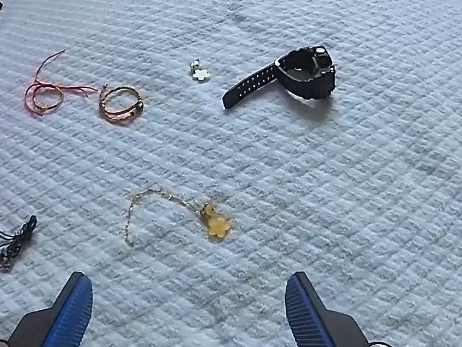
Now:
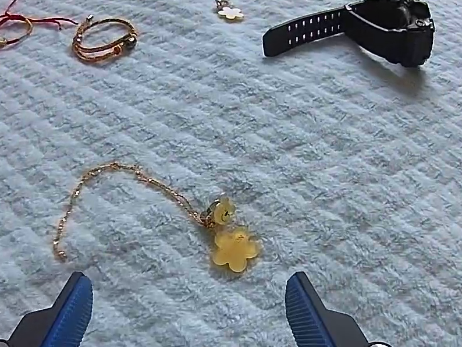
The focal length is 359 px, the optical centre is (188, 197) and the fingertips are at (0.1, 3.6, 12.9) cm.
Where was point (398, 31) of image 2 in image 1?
[307, 81]
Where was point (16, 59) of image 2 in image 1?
[60, 122]
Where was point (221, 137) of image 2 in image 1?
[205, 167]
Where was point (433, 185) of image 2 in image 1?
[329, 178]
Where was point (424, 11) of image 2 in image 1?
[326, 60]
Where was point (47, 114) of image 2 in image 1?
[98, 162]
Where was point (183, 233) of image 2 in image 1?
[192, 222]
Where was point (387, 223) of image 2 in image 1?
[297, 204]
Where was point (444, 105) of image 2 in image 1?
[343, 122]
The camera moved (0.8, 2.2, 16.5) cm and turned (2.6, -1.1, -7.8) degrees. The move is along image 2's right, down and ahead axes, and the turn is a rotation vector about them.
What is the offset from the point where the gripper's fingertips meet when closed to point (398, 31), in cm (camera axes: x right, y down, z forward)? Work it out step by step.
Same point in image 1: (307, 81)
Lens distortion: too large to triangulate
Depth by eye ≈ 19.0 cm
Right of the camera ≈ 14.0 cm
Down from the camera ≈ -11.0 cm
Offset = (right, down, depth) − fingertips = (14.0, -11.0, 19.0) − (0.1, 3.6, 12.9) = (13.9, -14.6, 6.1) cm
Is that point where the fingertips would close? no
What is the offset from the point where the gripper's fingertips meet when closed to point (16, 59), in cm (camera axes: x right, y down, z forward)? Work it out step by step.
Same point in image 1: (60, 122)
Lens distortion: too large to triangulate
Depth by eye ≈ 26.5 cm
Right of the camera ≈ -14.7 cm
Down from the camera ≈ -11.7 cm
Offset = (right, down, depth) − fingertips = (-14.7, -11.7, 26.5) − (0.1, 3.6, 12.9) = (-14.8, -15.3, 13.6) cm
Is that point where the fingertips would close? no
